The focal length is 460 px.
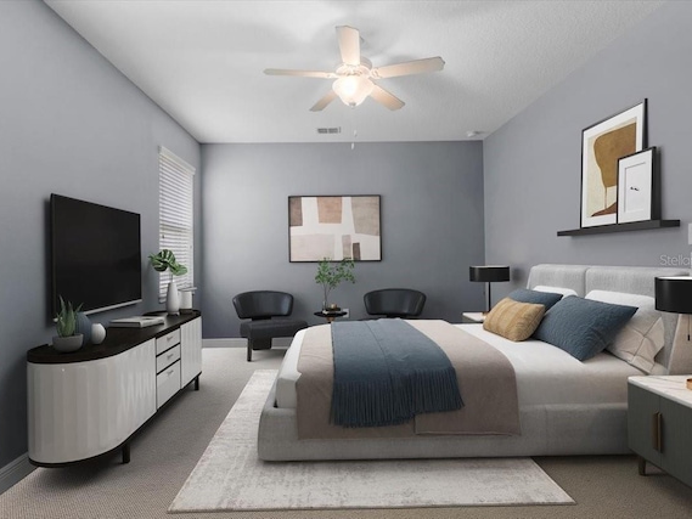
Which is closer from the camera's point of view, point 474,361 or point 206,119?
point 474,361

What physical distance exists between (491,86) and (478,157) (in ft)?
6.89

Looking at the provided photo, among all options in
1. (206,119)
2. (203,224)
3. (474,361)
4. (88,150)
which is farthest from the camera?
(203,224)

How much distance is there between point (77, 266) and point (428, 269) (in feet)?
14.6

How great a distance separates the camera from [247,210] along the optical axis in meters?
6.28

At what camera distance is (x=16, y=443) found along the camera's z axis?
2509 millimetres

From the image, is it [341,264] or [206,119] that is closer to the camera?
[206,119]

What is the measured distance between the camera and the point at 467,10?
302 cm

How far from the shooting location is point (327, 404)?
8.71 ft

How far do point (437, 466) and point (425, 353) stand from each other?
0.65m

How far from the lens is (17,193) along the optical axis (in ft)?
8.32

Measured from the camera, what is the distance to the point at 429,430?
267 cm

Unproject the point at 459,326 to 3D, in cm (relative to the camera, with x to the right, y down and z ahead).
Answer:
(104, 62, 428)

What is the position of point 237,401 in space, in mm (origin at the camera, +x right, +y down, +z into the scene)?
(-927, 1216, 3911)

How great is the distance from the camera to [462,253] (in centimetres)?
641

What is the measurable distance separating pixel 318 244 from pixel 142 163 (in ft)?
8.69

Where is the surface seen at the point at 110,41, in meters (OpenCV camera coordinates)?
(-1.73, -1.59, 3.32)

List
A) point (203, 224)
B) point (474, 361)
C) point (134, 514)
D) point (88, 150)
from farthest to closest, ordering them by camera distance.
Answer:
1. point (203, 224)
2. point (88, 150)
3. point (474, 361)
4. point (134, 514)

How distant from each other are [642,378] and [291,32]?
3.08 meters

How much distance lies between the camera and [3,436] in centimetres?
241

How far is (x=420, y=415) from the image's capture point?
8.74 ft

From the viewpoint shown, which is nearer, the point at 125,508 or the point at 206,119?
the point at 125,508

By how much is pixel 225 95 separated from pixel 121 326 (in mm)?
2364
